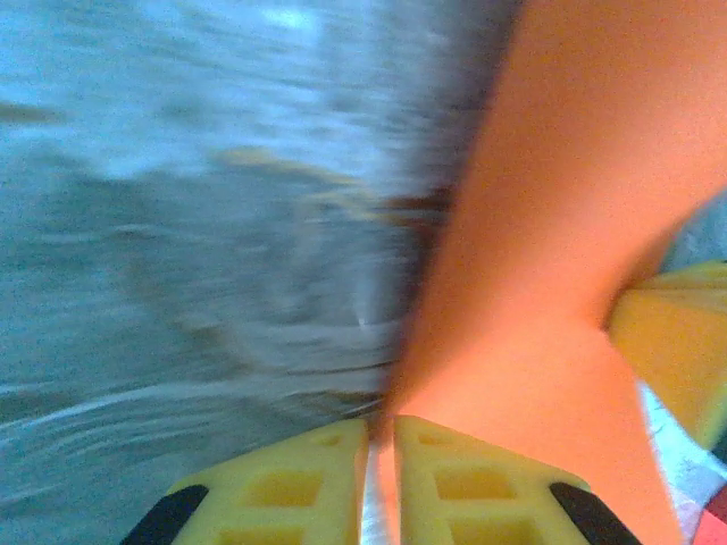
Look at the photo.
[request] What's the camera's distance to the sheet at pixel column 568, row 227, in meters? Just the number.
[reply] 0.102
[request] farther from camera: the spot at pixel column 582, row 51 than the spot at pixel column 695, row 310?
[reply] No
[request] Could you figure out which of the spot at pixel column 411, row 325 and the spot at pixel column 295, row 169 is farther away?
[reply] spot at pixel column 411, row 325
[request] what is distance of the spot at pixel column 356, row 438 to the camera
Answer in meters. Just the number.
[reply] 0.078
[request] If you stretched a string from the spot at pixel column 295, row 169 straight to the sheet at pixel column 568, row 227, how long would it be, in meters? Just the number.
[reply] 0.068
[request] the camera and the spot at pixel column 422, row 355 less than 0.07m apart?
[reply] No
